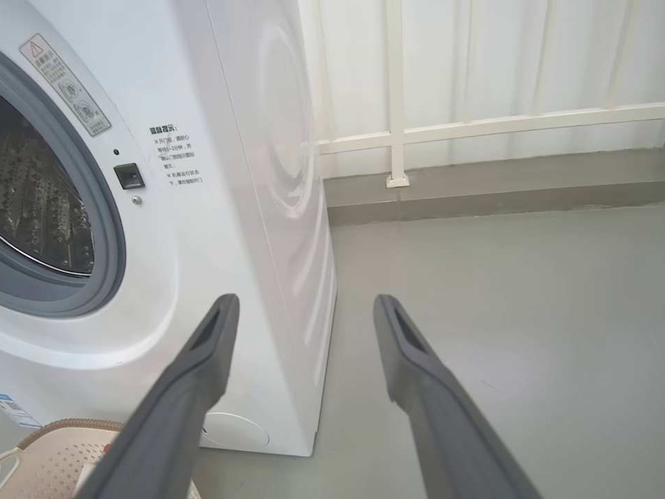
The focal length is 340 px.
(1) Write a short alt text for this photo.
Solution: A robot gripper points toward the floor beside a front-loading washing machine, with a railing behind.
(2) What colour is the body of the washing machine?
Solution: White
(3) Check: the white railing at (x=517, y=120) nearer than 60 cm to camera? Answer yes or no.
Solution: No.
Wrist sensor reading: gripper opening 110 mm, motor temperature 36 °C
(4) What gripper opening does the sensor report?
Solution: 110 mm
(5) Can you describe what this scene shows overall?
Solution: A front-loading washing machine stands on the left with its round door opening in view, and part of a basket sits on the floor in front of it. A railing runs along a low ledge at the back, and the floor is smooth and mostly bare. Two gripper fingers reach in from the bottom of the view.
(6) Could you tell me how far apart the spot at pixel (x=64, y=91) and the white railing at (x=517, y=120) really are?
Solution: Roughly 121.1 cm.
(7) For this image, determine the depth of the spot at pixel (x=385, y=217).
Solution: Roughly 118.1 cm.
